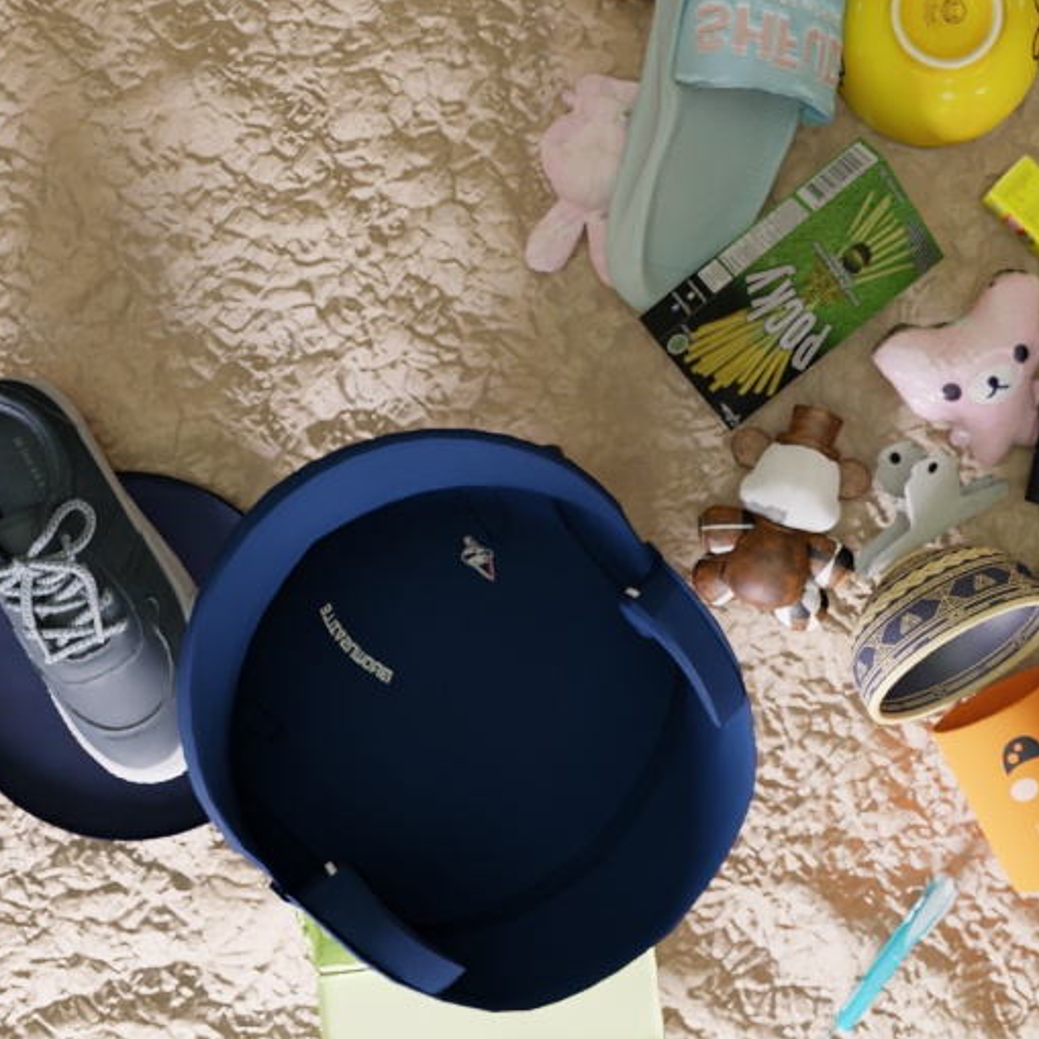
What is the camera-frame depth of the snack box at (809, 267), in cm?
97.9
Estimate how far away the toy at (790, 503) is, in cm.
99.3
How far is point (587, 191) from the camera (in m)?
0.965
